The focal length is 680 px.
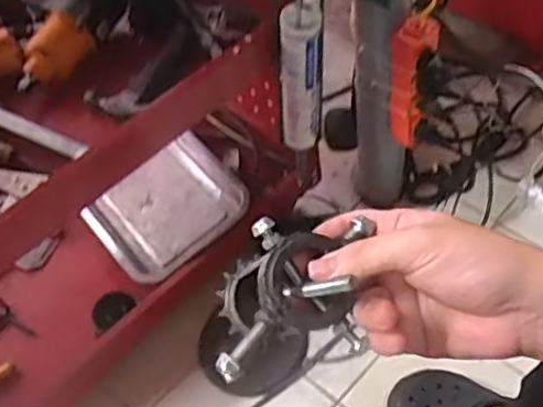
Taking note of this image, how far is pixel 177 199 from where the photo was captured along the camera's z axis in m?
1.101

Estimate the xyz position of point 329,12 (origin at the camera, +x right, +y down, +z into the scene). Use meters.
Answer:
(0.119, -0.389, 1.379)

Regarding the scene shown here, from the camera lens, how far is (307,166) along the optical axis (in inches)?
43.01

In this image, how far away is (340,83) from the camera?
4.619 feet

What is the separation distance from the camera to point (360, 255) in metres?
0.332

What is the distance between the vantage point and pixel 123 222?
113.0 centimetres

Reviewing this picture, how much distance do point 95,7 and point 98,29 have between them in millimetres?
27

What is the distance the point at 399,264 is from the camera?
324 millimetres

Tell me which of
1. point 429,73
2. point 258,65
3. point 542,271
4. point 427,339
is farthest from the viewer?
point 258,65

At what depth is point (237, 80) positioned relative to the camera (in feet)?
3.494

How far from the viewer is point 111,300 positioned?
98.8cm

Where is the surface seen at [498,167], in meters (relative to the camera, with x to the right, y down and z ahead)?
(0.383, -0.061, 1.120)

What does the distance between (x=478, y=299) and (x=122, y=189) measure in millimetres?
898

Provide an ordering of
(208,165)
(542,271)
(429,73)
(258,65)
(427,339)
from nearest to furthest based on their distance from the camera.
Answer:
1. (542,271)
2. (427,339)
3. (429,73)
4. (258,65)
5. (208,165)

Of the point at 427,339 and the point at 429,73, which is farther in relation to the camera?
the point at 429,73

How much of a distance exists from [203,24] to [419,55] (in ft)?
0.936

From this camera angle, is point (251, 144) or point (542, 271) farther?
point (251, 144)

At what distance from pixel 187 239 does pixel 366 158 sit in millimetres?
320

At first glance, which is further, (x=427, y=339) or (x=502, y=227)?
(x=502, y=227)

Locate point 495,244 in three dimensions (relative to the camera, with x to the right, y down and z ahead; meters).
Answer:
(0.108, 0.020, 0.321)

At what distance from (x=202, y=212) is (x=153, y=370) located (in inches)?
9.79

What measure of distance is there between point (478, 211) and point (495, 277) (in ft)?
2.902

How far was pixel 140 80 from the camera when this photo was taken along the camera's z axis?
33.47 inches
